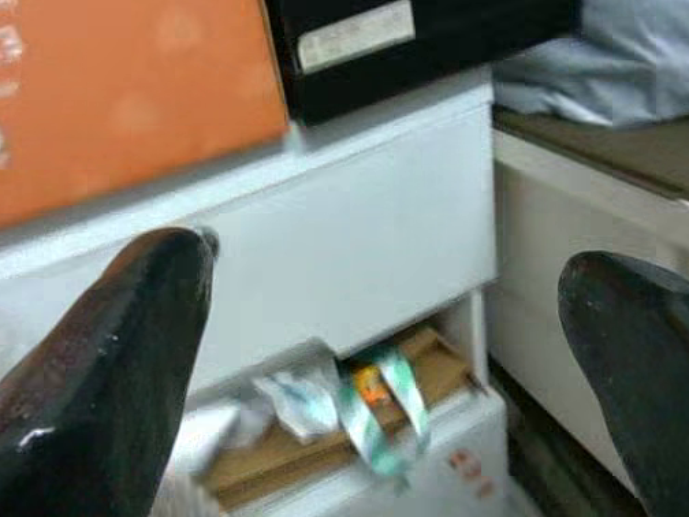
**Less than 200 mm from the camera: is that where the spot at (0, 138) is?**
no

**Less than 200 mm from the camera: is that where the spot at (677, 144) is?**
no

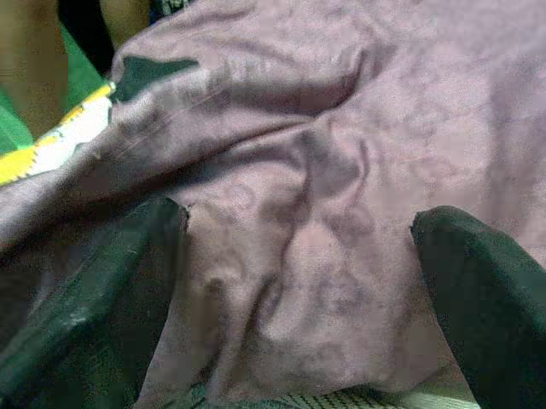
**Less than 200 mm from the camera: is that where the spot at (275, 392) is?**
yes

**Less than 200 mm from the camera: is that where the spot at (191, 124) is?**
yes

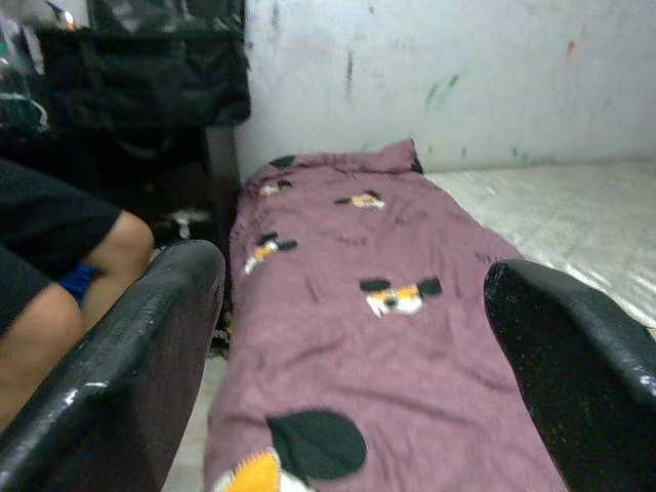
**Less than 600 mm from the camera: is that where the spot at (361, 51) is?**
no

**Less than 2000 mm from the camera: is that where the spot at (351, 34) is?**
yes

